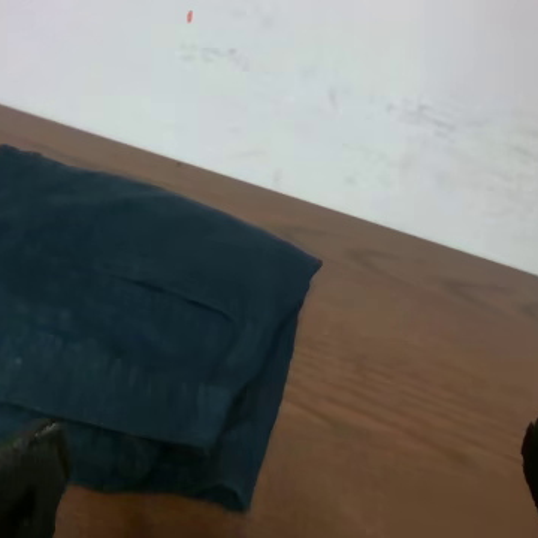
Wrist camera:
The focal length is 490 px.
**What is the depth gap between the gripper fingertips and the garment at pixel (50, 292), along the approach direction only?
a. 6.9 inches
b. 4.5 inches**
a. 6.9 inches

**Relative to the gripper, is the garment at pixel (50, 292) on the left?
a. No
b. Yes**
b. Yes

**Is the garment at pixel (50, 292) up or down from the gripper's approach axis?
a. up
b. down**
b. down

